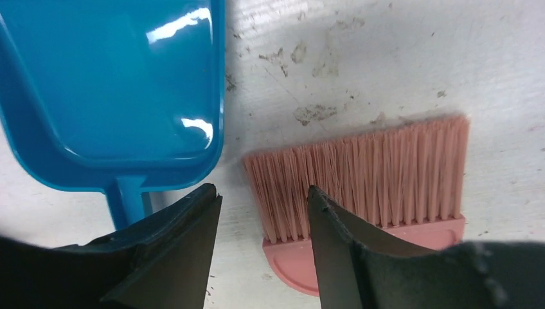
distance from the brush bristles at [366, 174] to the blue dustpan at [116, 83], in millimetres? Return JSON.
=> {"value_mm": 149}
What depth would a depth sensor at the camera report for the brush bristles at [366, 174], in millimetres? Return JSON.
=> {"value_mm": 158}
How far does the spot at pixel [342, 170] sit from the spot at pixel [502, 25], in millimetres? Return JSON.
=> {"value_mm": 101}
